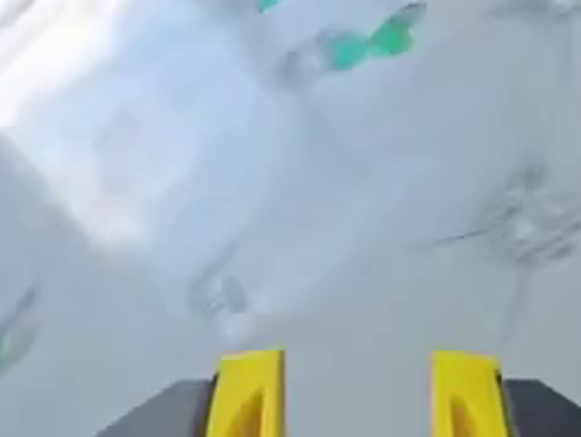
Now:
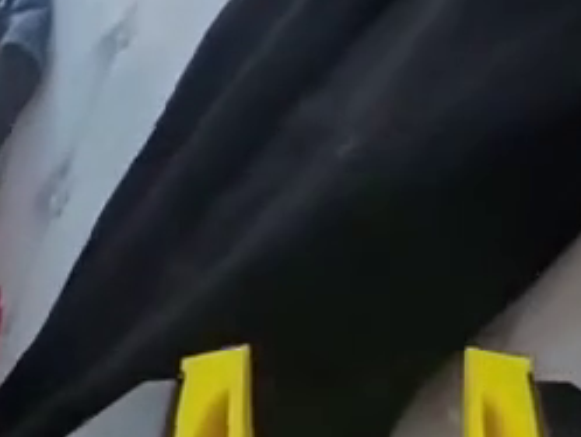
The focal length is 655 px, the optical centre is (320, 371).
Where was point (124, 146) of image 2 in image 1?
out of view
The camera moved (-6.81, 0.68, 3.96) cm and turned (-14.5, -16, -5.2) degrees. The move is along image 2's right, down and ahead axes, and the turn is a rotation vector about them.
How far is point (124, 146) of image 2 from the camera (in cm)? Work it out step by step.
Match in image 1: out of view, so can't triangulate
Depth by eye ≈ 43.5 cm
